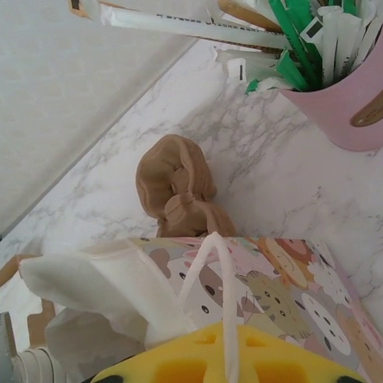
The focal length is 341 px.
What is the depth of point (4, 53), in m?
0.507
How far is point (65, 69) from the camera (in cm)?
56.6
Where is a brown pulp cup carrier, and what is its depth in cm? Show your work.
Pixel: (179, 185)
Endpoints: (143, 209), (212, 179)
Size in pixels = √((212 − 143)² + (209 − 179)²) = 75 px
Physical size ≈ 10.7 cm
Depth = focal length × physical size / size in pixels = 341 × 10.7 / 75 = 48.6 cm
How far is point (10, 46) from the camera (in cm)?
50.0
